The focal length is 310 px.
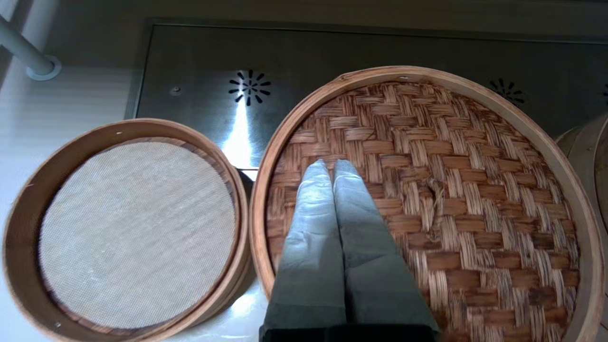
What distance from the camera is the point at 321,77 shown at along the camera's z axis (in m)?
0.570

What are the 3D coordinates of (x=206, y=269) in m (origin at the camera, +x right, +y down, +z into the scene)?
(-0.118, 0.115, 0.369)

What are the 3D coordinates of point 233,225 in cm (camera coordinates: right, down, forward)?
(-8.9, 6.6, 38.4)

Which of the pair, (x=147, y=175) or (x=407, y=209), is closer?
(x=407, y=209)

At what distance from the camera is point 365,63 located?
0.584 m

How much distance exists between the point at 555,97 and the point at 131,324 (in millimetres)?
803

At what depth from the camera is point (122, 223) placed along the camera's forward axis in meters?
0.377

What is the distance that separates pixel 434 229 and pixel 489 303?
59 millimetres

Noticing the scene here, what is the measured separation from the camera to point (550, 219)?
235mm

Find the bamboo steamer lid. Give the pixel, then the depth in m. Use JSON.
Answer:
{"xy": [427, 199], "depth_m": 0.223}

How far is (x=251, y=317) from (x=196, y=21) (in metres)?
0.528

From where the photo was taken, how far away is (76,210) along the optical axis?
380 mm

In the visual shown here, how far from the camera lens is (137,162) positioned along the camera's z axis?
1.298 feet

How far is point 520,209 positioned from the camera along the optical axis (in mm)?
230

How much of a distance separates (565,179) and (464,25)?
513 mm

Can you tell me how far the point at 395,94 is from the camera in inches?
10.52

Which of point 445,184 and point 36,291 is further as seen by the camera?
point 36,291
